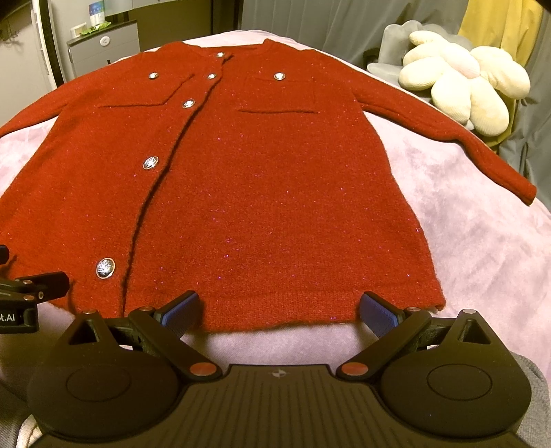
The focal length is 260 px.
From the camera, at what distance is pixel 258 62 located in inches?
15.23

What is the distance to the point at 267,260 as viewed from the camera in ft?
0.612

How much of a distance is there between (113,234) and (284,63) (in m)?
0.399

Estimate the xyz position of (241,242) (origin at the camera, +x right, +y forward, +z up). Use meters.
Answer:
(-0.028, 0.193, -0.006)

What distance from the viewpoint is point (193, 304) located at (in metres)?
0.124

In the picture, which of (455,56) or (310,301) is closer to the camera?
(310,301)

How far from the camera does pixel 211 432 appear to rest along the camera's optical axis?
3.7 cm

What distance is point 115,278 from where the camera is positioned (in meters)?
0.161

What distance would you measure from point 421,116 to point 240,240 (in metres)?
0.397

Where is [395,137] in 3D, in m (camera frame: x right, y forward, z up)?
(0.165, 0.323, 0.138)

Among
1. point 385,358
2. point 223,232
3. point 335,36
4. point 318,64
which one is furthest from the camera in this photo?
point 335,36

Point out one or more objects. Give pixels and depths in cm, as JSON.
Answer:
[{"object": "cream flower-shaped cushion", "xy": [461, 83], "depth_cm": 55.9}, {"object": "small red knitted cardigan", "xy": [262, 193], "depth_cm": 22.2}, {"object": "pink plush cover", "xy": [482, 248], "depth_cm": 22.0}]

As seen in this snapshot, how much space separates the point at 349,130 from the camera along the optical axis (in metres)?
0.289

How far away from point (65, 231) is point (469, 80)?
104.0 cm

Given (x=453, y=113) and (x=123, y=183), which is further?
(x=453, y=113)

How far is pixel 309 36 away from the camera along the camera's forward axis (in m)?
1.094

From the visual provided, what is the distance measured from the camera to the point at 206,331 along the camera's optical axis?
15.6cm

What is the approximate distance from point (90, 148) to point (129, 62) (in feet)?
0.907
